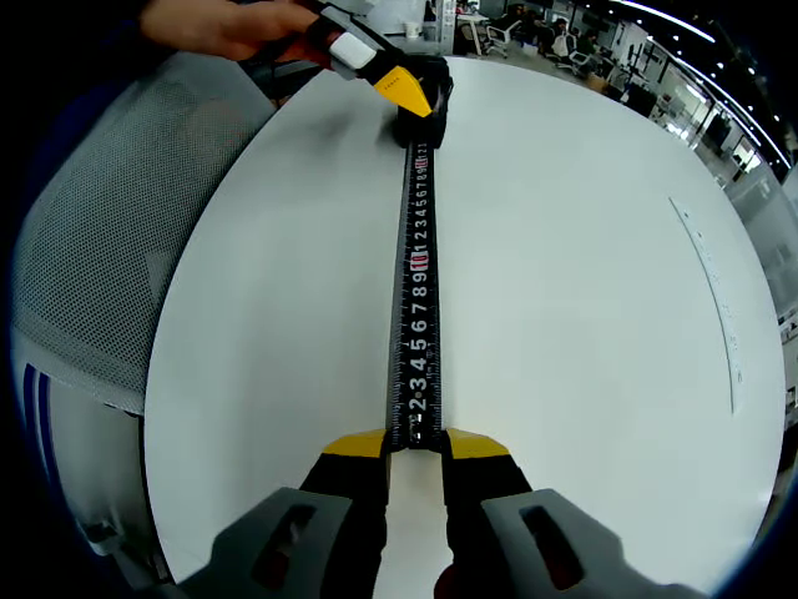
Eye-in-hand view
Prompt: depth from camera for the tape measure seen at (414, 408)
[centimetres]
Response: Looks like 11.4 centimetres.

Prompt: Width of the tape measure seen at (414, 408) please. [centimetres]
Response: Probably around 2.3 centimetres.

